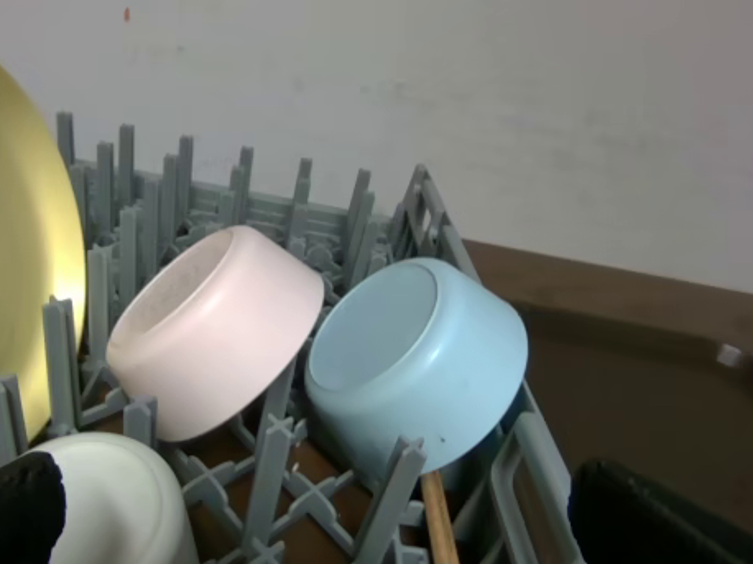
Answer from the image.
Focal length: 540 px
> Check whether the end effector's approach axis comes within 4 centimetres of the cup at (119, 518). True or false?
False
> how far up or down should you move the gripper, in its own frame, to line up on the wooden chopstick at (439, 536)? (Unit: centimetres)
down 14.0
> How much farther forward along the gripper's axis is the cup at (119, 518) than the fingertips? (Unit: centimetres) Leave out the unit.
3.1
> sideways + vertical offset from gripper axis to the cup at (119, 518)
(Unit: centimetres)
left 5.1, down 4.4
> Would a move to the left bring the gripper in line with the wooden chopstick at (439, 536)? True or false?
False
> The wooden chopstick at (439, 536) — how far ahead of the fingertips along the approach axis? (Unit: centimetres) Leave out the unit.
10.5
